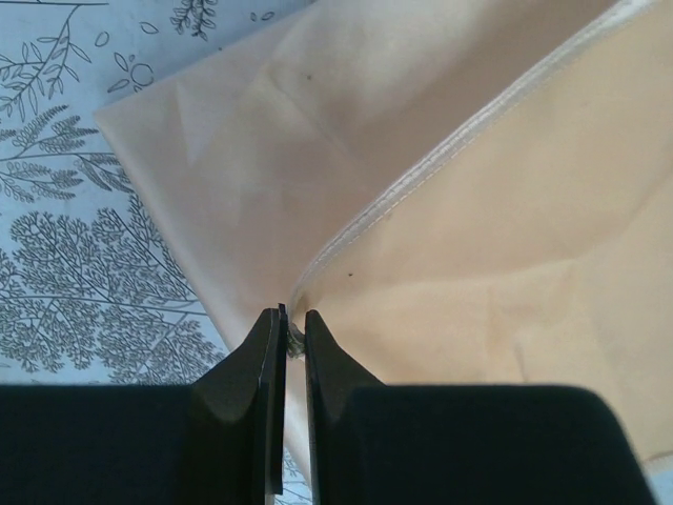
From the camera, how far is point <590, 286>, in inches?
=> The camera is 7.7 inches from point <590, 286>.
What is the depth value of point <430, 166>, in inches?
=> Somewhere near 6.8 inches.
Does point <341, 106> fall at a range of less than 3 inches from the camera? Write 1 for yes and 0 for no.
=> 0
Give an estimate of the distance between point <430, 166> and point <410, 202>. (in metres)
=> 0.015 metres or so.
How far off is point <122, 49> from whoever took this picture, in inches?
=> I'd estimate 6.2 inches.
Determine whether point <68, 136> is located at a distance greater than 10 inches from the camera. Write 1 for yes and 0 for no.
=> 0
